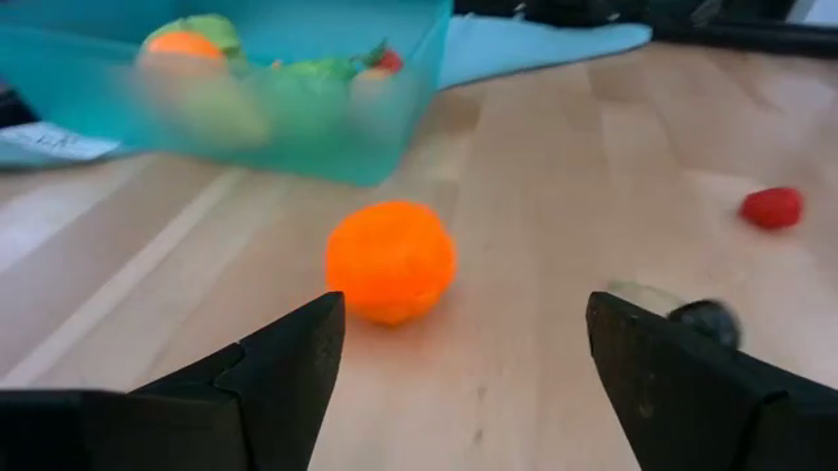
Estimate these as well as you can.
Q1. If this photo were rotated 180 degrees, which side of the red strawberry near x=773, y=207 would the orange toy pumpkin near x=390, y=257 be on: left or right?
A1. right

Q2. To separate the red strawberry near x=773, y=207 from the gripper, is it good advice to move the red strawberry near x=773, y=207 toward the camera image's left?
A2. no

Q3. Would the red strawberry near x=773, y=207 need a longer hook than the orange toy pumpkin to pull it in to the camera?
A3. yes

Q4. If someone said the orange toy pumpkin is nearer the camera than the red strawberry near x=773, y=207, would they be right or wrong?
A4. right

